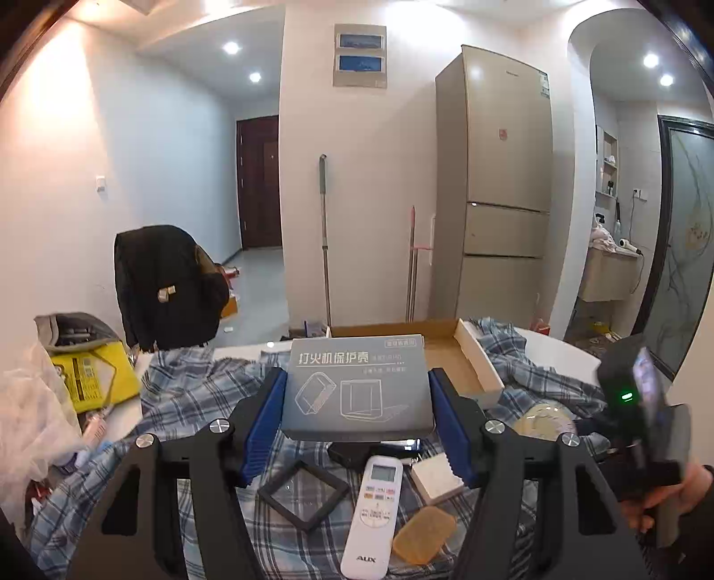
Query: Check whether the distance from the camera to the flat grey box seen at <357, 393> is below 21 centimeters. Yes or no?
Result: Yes
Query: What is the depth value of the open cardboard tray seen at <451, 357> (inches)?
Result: 17.7 inches
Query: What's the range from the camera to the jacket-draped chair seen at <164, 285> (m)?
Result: 1.149 meters
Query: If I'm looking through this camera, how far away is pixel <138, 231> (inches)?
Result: 40.6 inches
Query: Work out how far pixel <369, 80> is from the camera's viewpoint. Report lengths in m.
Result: 1.251 meters
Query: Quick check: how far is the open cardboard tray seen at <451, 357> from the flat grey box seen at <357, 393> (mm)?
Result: 381 millimeters
